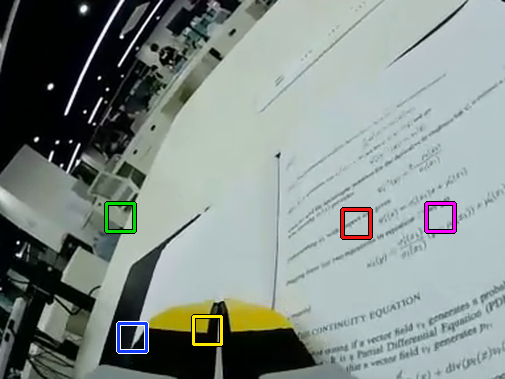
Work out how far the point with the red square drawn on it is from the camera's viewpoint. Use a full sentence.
The distance from the camera to the point with the red square drawn on it is 0.12 m.
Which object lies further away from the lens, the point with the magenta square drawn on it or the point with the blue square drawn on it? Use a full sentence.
Of the point with the magenta square drawn on it and the point with the blue square drawn on it, the one farther from the camera is the point with the blue square drawn on it.
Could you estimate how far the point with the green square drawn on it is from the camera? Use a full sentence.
The estimated depth of the point with the green square drawn on it from the camera is 3.14 m.
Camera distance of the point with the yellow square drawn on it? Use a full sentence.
From the lens, the point with the yellow square drawn on it is about 0.08 m away.
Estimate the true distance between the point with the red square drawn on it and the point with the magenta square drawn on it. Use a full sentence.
The distance from the point with the red square drawn on it to the point with the magenta square drawn on it is 0.04 m.
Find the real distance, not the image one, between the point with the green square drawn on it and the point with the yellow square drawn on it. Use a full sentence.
The point with the yellow square drawn on it lies at a distance from the point with the green square drawn on it of about 3.46 m.
